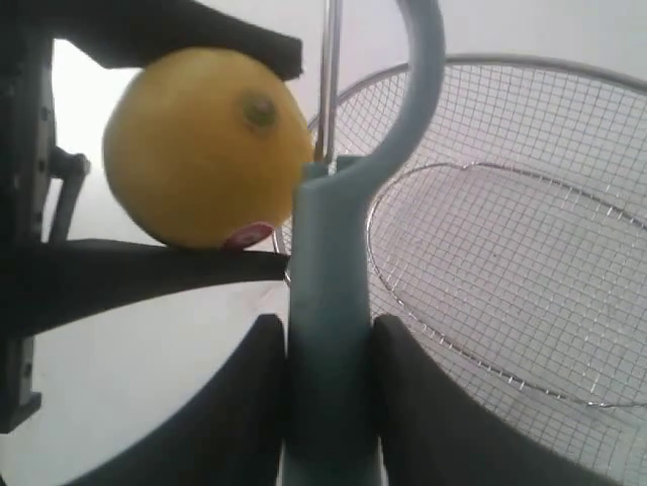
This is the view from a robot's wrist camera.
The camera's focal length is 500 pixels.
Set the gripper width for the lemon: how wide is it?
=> Roughly 5.6 cm.
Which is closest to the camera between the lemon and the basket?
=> The lemon.
